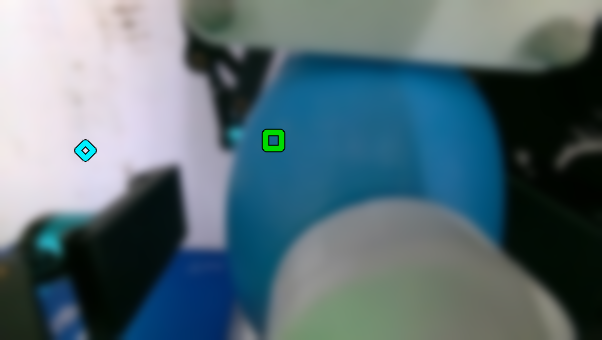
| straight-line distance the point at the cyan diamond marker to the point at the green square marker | 0.30 m. |
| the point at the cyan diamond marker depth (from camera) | 0.29 m. |
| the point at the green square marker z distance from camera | 0.07 m. |
